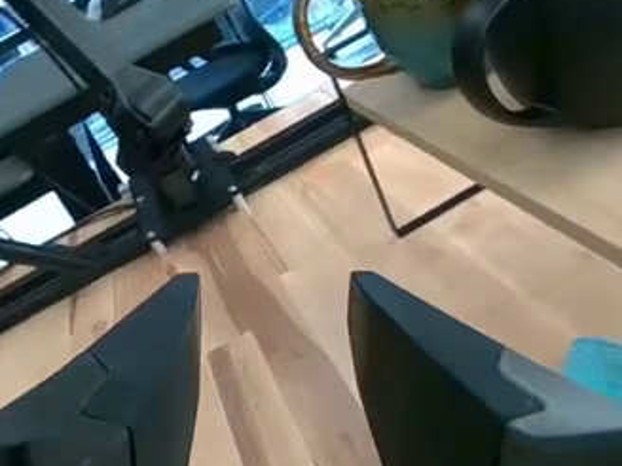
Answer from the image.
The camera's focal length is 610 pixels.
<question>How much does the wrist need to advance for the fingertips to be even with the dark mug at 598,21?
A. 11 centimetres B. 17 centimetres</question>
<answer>B</answer>
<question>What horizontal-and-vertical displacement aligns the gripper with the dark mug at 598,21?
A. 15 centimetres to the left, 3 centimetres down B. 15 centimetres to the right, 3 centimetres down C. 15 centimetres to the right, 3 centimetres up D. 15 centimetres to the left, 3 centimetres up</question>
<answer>C</answer>
